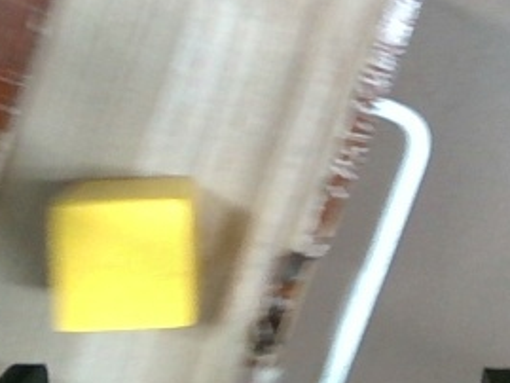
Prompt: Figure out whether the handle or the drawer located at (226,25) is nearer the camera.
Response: the drawer

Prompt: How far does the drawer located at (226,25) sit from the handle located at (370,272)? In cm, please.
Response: 22.2 cm

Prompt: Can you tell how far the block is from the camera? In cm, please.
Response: 26.8 cm

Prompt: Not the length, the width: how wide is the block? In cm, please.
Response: 5.3 cm

